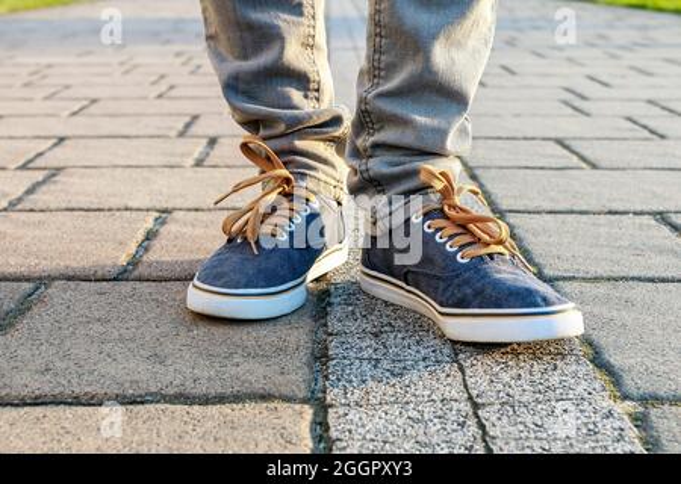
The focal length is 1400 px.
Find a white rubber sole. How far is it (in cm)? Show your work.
Position in the image: (477, 318)
Opposite edges: (360, 286), (581, 333)
Size in pixels = √((581 − 360)² + (333 − 286)²) = 226 px
Actual size ≈ 19.8 cm
Depth = focal length × actual size / size in pixels = 1400 × 19.8 / 226 = 122.7 cm
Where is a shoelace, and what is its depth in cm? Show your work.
Position in the image: (267, 198)
Opposite edges: (256, 253), (271, 150)
Size in pixels = √((271 − 256)² + (253 − 150)²) = 104 px
Actual size ≈ 10.1 cm
Depth = focal length × actual size / size in pixels = 1400 × 10.1 / 104 = 136.0 cm
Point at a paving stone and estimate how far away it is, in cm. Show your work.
Position in the image: (141, 189)
Opposite edges: (20, 204), (253, 189)
Size in pixels = √((253 − 20)² + (204 − 189)²) = 233 px
Actual size ≈ 29.7 cm
Depth = focal length × actual size / size in pixels = 1400 × 29.7 / 233 = 178.5 cm
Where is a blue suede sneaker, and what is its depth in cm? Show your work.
Position in the image: (465, 273)
Opposite edges: (391, 230), (578, 335)
Size in pixels = √((578 − 391)² + (335 − 230)²) = 214 px
Actual size ≈ 19.6 cm
Depth = focal length × actual size / size in pixels = 1400 × 19.6 / 214 = 128.2 cm
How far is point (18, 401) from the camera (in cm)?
114.6
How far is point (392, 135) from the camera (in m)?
1.31
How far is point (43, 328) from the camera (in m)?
1.28
